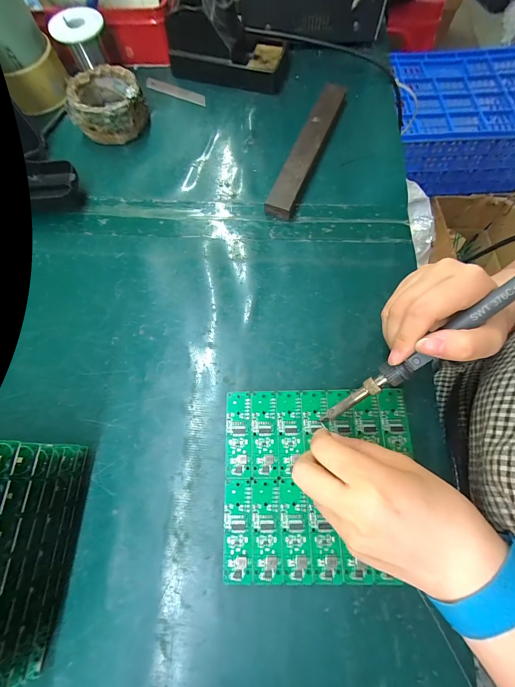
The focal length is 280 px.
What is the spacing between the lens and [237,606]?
20.8 cm

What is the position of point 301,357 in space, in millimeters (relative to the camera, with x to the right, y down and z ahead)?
(42, 13, 267)

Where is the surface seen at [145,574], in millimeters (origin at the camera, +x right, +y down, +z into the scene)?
(-86, 176, 216)

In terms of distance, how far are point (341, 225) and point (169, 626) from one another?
1.270ft

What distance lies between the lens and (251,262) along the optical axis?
30.0 centimetres

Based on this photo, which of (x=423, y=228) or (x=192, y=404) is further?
(x=423, y=228)

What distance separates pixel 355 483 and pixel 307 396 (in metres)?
0.090

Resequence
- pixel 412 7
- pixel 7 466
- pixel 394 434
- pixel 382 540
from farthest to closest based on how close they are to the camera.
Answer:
pixel 412 7 > pixel 394 434 > pixel 7 466 > pixel 382 540

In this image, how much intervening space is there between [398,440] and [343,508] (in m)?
0.095

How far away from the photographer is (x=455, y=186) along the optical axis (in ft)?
3.008

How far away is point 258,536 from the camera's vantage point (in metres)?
0.212

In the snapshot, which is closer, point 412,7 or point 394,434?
point 394,434

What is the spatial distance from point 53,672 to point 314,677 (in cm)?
18.3

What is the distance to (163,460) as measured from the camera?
24.2cm

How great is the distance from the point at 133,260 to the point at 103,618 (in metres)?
0.309

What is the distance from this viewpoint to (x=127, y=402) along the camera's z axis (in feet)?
0.847

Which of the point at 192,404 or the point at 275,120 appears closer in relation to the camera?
the point at 192,404

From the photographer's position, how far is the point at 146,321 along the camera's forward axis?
0.285 metres

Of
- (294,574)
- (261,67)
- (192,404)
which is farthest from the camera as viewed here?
(261,67)

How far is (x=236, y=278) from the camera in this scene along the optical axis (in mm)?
296

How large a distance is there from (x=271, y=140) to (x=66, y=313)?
320mm

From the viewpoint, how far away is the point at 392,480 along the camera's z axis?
16.0 centimetres

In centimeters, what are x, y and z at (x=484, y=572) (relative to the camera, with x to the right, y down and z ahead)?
(12.0, 12.0, 14.8)
